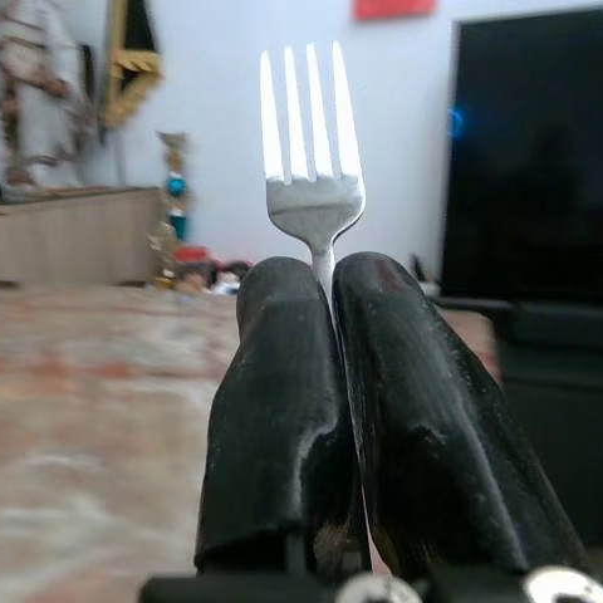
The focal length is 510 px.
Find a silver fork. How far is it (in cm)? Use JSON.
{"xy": [314, 207], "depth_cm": 11.1}
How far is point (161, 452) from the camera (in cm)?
41.8
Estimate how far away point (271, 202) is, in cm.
11.6
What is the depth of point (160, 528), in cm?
33.1
